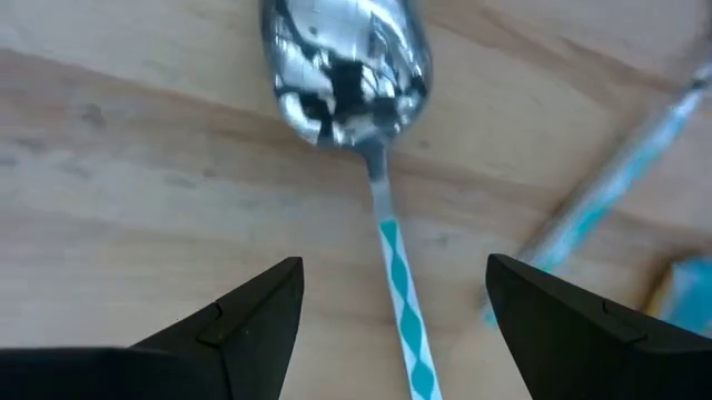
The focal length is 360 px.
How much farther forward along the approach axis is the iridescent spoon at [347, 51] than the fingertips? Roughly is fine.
Roughly 1 centimeter.

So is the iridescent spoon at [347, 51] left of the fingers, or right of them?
Left.

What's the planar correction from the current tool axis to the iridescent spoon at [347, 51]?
It's 0.5 inches left and 2.4 inches up.

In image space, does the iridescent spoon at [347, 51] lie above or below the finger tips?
The iridescent spoon at [347, 51] appears above the finger tips in the image.

